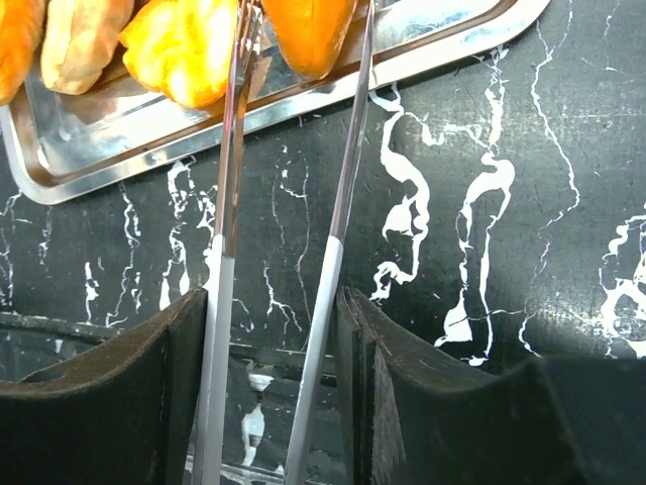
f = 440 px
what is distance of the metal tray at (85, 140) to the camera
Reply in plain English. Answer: From the lens, the metal tray is about 11.6 inches away.
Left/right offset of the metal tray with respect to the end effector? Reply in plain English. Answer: In the left-right direction, the metal tray is displaced from the claw by 5.2 inches left.
